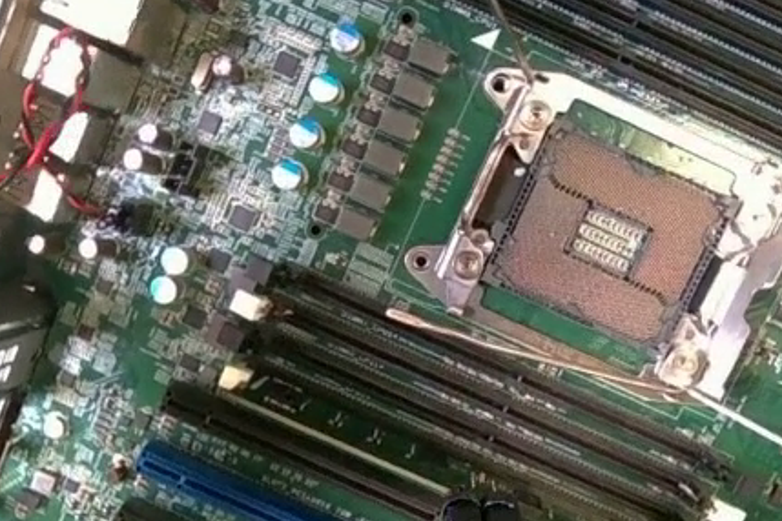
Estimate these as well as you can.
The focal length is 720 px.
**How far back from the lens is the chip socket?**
Its depth is about 21.0 cm.

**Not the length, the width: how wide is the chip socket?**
That'd be about 5.9 cm.

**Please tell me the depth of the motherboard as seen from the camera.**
Looks like 21.3 cm.

